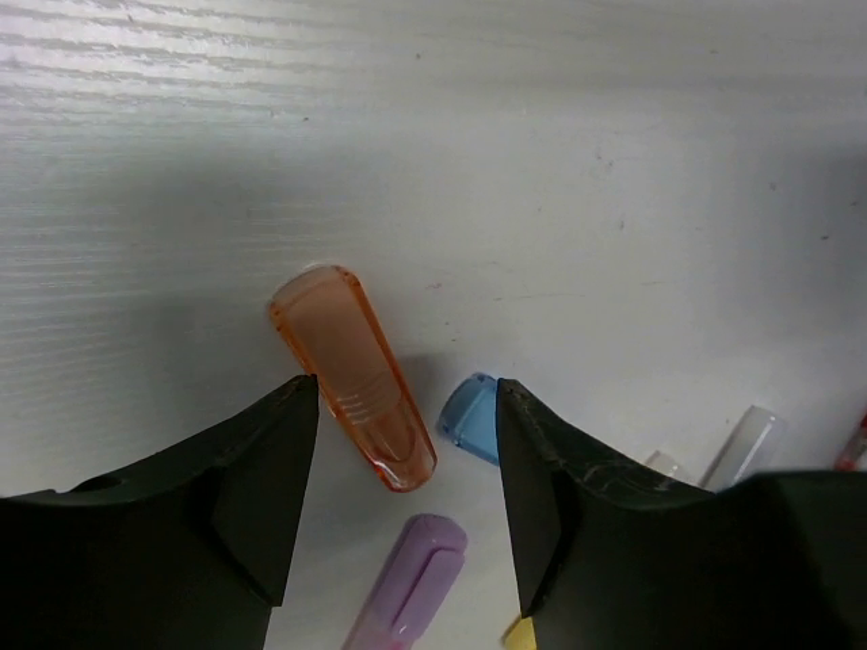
**Where in the image can you see the orange highlighter?**
<355, 381>

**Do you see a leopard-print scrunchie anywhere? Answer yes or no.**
no

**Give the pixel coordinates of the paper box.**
This photo doesn't show any paper box.

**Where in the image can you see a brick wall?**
I can't spot any brick wall.

